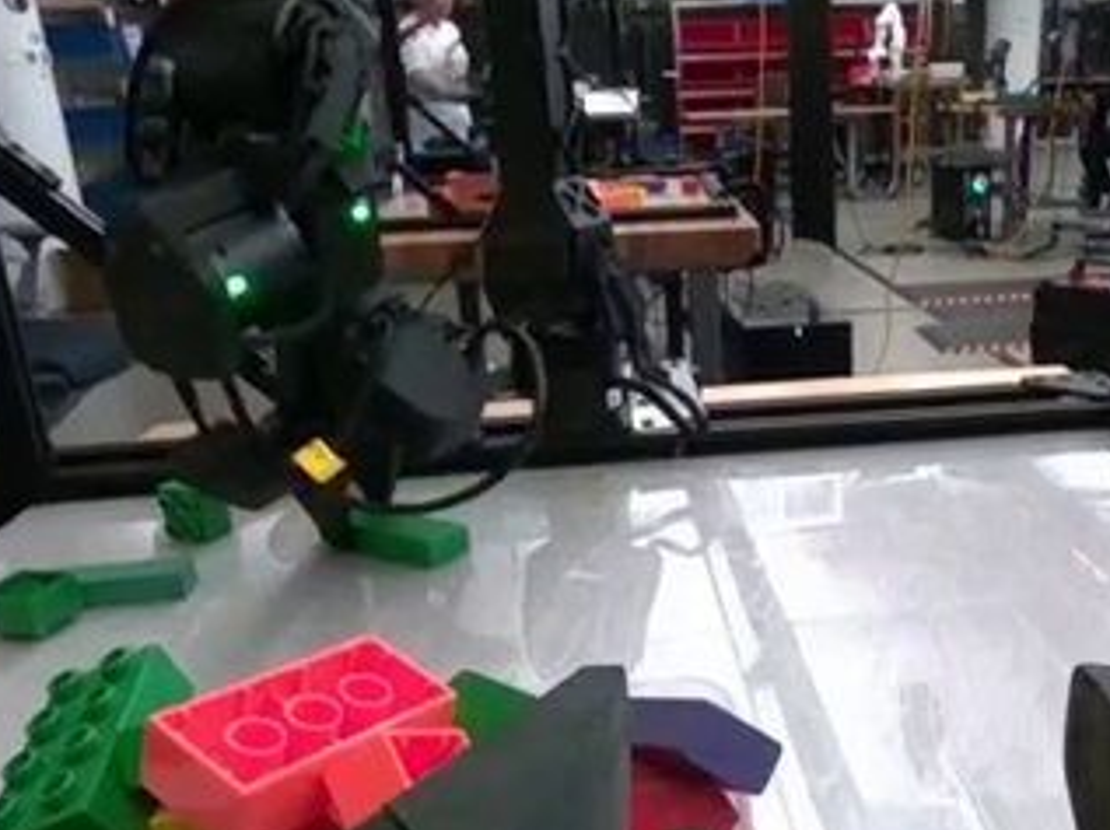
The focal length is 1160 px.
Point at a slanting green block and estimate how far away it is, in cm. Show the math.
Pixel: (407, 537)
Edges: (348, 541), (467, 541)
Size in pixels = 467 - 348 = 119 px
Actual size: about 6.7 cm
Depth = focal length * actual size / size in pixels = 1160 * 6.7 / 119 = 65.3 cm
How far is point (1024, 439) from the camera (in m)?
0.778
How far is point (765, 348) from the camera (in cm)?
232.0
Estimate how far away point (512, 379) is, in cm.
80.5
